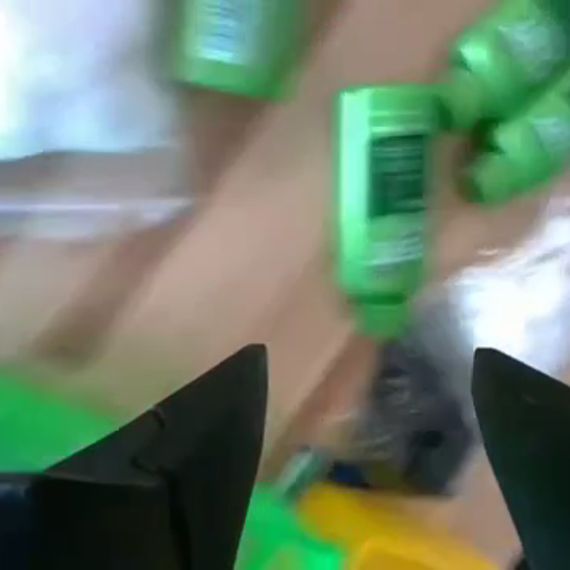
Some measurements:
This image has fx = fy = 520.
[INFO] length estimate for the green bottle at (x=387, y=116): 10.1 cm
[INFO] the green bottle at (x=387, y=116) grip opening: 3.5 cm
